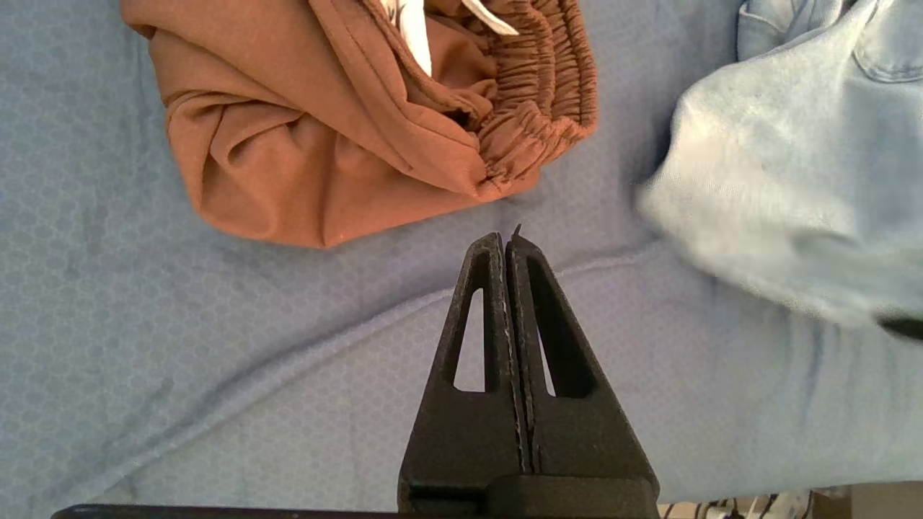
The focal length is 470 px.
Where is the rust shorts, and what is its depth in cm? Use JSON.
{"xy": [325, 143], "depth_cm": 23.8}
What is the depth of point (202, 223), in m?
0.243
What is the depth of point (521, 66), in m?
0.252
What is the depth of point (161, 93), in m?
0.205
